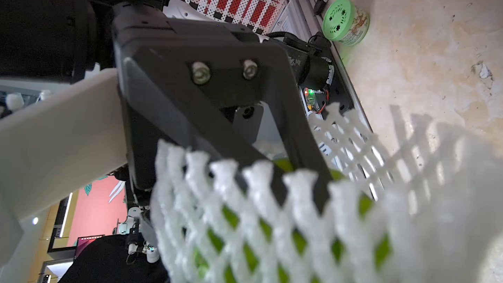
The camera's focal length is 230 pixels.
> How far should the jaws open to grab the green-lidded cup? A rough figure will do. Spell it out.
eight centimetres
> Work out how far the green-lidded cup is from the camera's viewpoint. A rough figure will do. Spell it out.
thirty-nine centimetres
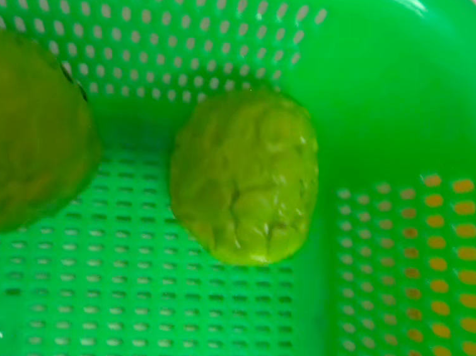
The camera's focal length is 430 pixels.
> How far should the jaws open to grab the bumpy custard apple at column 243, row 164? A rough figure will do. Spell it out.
six centimetres
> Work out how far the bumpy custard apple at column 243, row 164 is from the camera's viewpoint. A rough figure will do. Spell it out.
fifteen centimetres
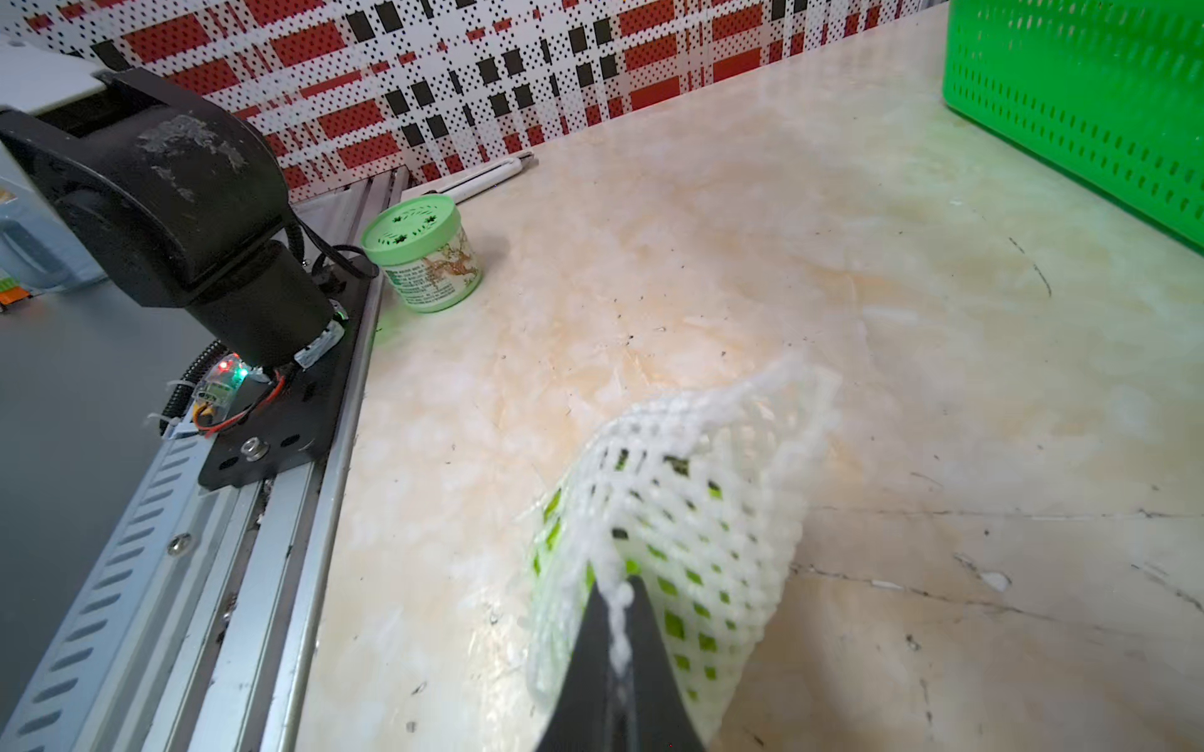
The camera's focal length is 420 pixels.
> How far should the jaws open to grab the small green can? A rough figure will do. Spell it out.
six centimetres
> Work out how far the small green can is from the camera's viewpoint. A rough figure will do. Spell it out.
twenty-seven centimetres
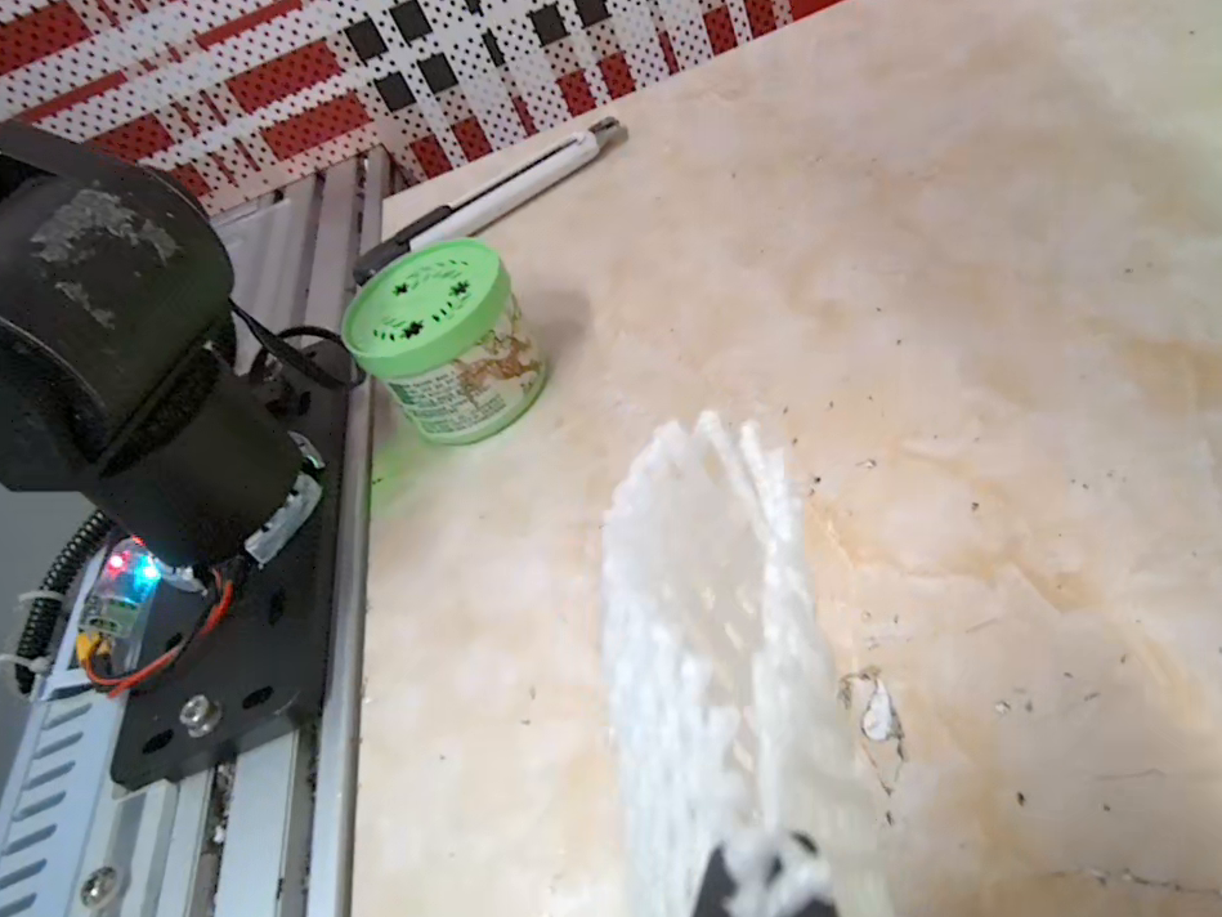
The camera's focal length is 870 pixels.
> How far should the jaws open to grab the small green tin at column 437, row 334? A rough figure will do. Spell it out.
six centimetres
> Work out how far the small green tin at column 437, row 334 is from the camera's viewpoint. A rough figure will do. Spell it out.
thirty-three centimetres
